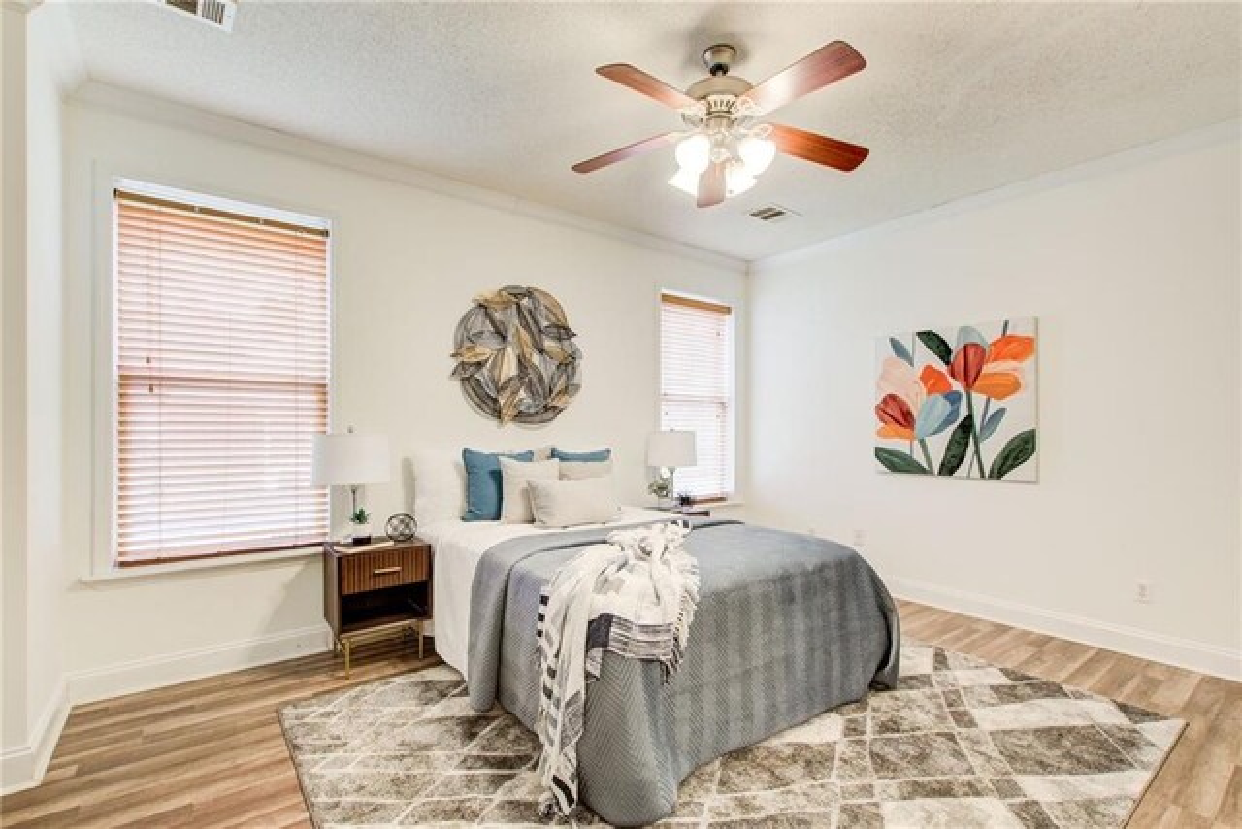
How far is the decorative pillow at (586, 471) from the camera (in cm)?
385.7
